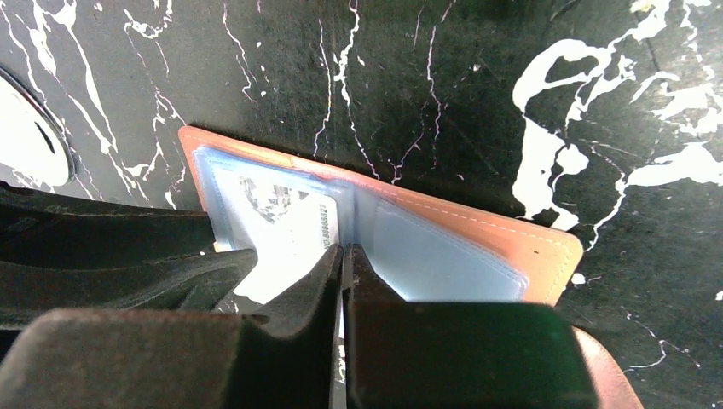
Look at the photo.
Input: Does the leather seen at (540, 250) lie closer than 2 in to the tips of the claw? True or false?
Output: False.
